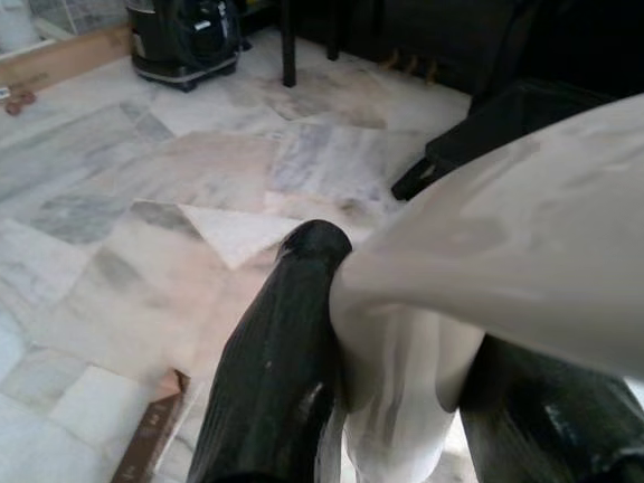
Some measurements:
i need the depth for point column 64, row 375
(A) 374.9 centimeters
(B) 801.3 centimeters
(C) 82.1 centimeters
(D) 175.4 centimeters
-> (C)
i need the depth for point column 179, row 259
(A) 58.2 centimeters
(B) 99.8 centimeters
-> (B)
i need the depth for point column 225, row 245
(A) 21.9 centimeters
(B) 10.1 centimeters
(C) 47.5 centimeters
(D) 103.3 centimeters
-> (D)
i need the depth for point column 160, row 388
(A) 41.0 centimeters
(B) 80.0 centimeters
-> (B)
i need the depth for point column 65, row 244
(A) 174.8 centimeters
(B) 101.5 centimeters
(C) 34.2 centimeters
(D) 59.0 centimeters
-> (B)
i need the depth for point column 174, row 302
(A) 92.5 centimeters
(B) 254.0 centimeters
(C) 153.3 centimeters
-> (A)
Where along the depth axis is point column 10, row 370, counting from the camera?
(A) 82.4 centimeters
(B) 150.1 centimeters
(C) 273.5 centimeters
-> (A)
